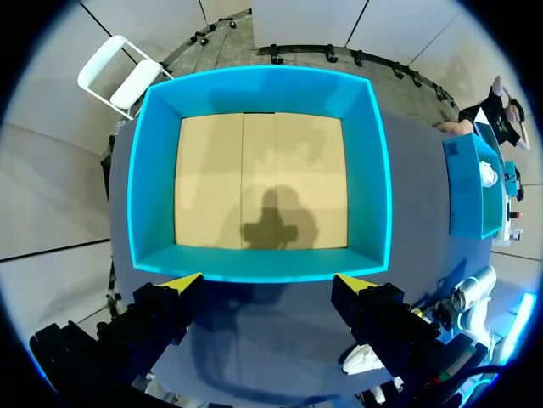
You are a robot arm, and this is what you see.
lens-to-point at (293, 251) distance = 32.8 cm
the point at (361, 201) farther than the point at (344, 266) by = 5.9 cm
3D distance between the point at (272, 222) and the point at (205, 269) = 16.0 cm
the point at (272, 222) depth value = 33.9 cm
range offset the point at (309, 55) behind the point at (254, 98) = 80.3 cm
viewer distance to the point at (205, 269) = 22.0 cm
